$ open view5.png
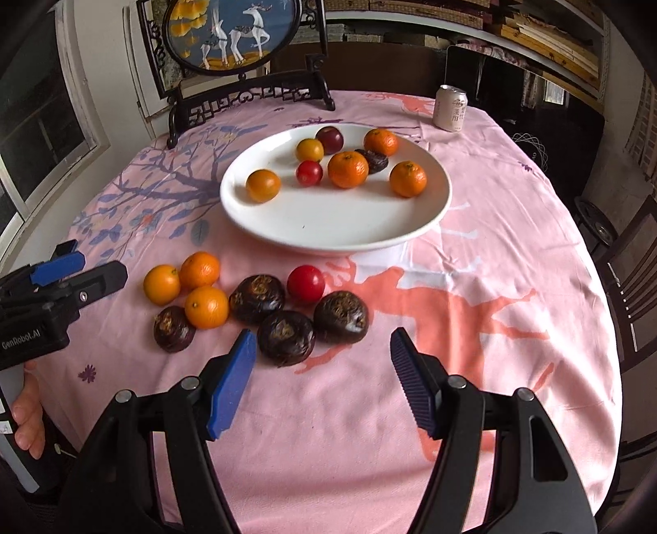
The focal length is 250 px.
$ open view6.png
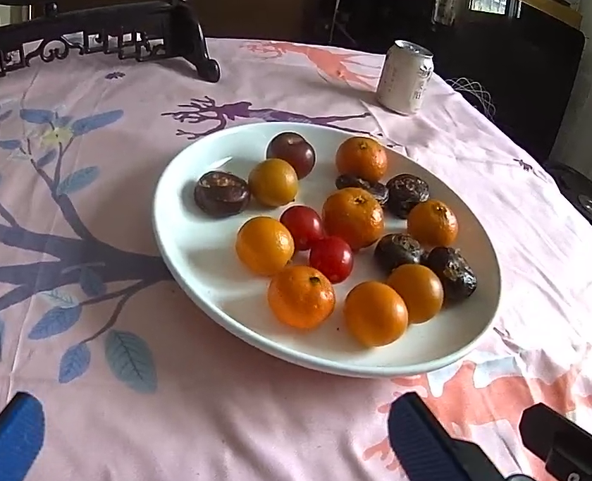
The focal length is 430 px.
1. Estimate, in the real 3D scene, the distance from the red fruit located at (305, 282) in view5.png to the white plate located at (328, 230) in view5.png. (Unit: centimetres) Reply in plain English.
Around 7.6 centimetres.
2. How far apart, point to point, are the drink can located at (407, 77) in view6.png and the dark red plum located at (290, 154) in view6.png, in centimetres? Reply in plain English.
The distance is about 27.5 centimetres.
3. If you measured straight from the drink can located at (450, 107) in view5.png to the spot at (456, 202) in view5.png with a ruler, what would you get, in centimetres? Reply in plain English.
~26.2 centimetres
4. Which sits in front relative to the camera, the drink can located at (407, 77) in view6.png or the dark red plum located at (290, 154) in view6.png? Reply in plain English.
That would be the dark red plum.
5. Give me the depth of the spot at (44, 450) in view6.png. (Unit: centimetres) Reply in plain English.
Depth: 16.9 centimetres.
